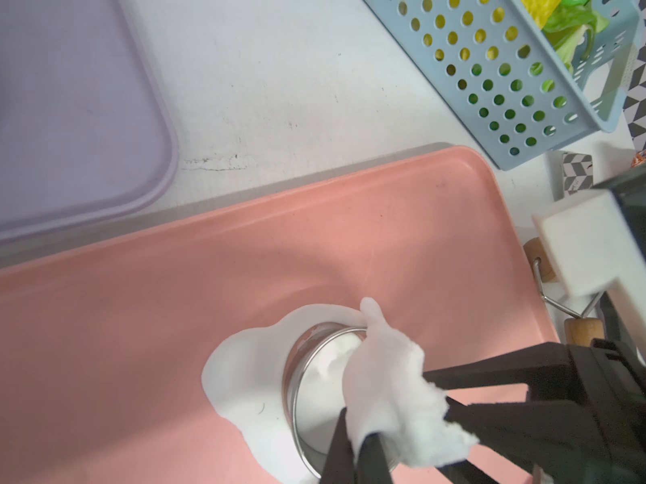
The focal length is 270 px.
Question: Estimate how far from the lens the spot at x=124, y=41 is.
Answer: Around 7 inches

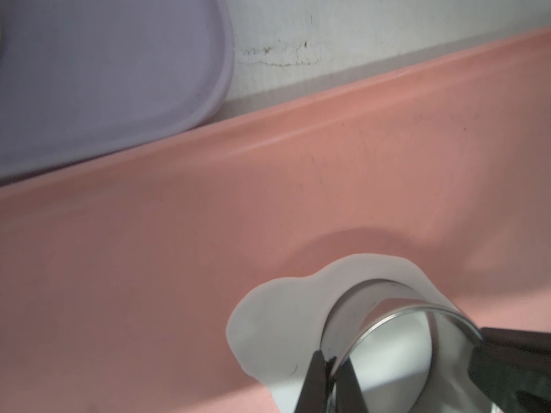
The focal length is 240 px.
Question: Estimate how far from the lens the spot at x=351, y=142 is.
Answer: Around 5 inches

